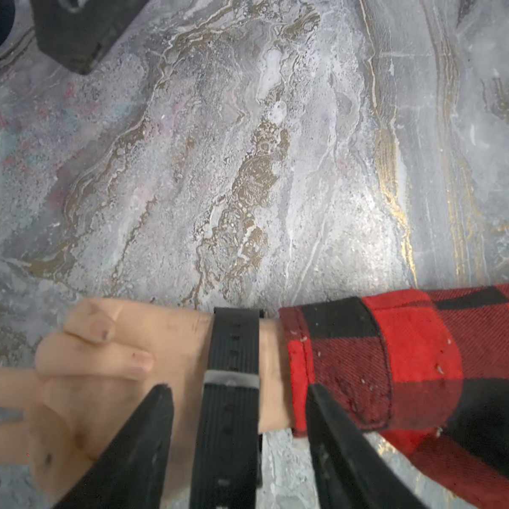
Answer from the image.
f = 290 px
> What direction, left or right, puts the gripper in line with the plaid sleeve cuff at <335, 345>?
right
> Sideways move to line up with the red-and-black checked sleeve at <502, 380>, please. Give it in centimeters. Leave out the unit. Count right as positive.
+11.0
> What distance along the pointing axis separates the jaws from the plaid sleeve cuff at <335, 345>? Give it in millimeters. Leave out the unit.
27
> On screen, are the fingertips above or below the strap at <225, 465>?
above
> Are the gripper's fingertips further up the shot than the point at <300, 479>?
yes
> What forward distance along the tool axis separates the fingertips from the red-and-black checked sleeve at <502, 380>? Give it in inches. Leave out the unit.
0.8
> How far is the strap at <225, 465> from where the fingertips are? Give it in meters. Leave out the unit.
0.020
